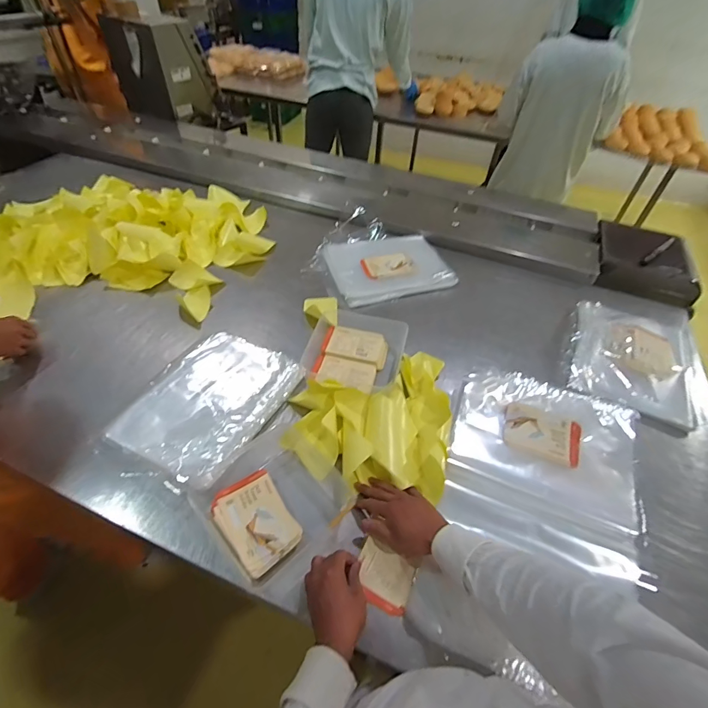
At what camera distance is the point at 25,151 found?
5.841ft

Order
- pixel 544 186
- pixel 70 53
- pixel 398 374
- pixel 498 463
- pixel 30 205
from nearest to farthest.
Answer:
pixel 498 463
pixel 398 374
pixel 30 205
pixel 544 186
pixel 70 53

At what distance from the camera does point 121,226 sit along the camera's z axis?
103.2cm

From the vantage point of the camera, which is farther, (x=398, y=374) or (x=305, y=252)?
(x=305, y=252)

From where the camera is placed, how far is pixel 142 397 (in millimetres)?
750

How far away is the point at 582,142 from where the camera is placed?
155.6 centimetres

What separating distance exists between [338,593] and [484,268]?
913 millimetres

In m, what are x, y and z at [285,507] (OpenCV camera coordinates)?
(-0.113, 0.253, 0.635)

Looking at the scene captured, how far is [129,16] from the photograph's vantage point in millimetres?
1562

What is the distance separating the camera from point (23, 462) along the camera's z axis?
2.236 feet

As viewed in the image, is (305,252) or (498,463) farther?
(305,252)

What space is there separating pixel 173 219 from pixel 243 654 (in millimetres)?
1446

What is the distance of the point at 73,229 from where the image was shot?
104.6 centimetres

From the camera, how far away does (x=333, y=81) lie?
1.88 meters

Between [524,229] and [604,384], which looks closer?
[604,384]

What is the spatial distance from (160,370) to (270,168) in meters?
1.05

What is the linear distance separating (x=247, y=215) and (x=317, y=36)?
120.6 cm

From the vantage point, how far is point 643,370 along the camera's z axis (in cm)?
84.0

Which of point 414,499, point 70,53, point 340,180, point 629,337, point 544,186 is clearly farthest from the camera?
point 70,53

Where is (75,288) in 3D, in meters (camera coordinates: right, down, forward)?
(-0.699, -0.165, 0.968)

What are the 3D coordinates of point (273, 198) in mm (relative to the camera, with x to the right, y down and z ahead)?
(-284, -548, 1362)

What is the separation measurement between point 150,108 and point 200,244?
114.1 centimetres

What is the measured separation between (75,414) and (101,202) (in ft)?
2.46
